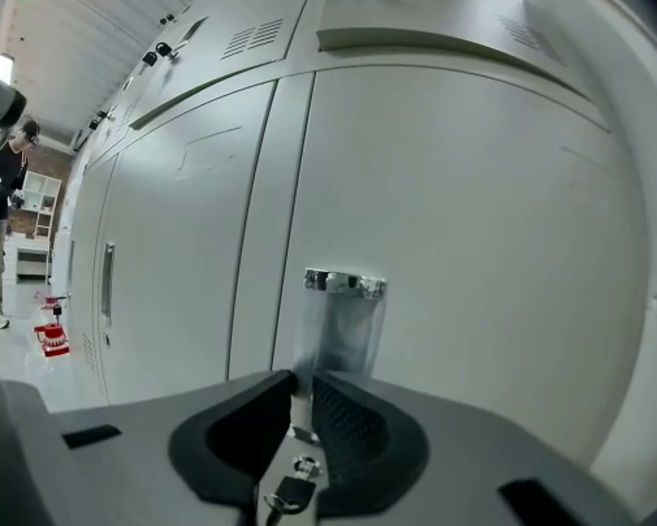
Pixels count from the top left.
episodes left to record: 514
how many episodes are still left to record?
There are 514 episodes left to record.
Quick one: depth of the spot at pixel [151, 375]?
126 mm
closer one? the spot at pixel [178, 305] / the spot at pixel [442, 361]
The spot at pixel [442, 361]
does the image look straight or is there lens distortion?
strong fisheye distortion
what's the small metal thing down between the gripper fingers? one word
key
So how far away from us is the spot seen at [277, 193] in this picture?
111 mm
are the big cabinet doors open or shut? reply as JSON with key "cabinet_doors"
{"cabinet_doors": "shut"}
